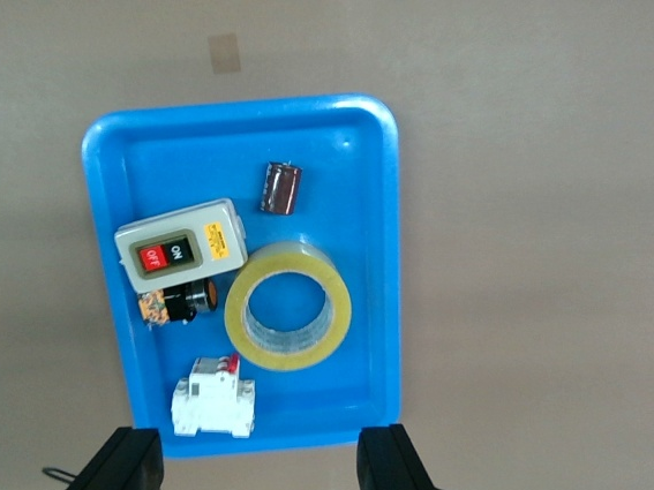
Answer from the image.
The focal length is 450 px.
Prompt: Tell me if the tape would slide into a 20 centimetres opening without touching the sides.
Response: Yep

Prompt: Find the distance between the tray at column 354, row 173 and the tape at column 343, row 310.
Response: Approximately 12.5 centimetres

